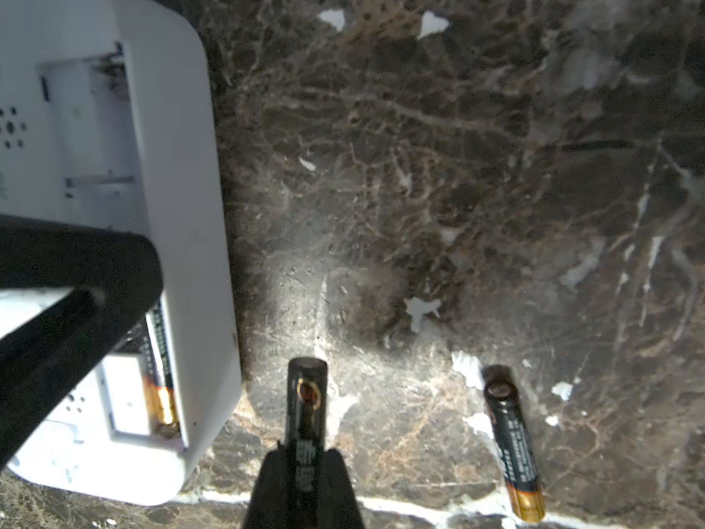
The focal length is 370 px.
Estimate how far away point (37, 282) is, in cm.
6.6
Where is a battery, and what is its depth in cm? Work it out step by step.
Location: (501, 393)
Endpoints: (497, 377), (532, 522)
Apparent size = √((532 - 497)² + (522 - 377)²) = 149 px
Real size ≈ 4.6 cm
Distance = focal length × real size / apparent size = 370 × 4.6 / 149 = 11.4 cm
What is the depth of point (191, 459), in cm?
11.3
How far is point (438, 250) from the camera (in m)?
0.12
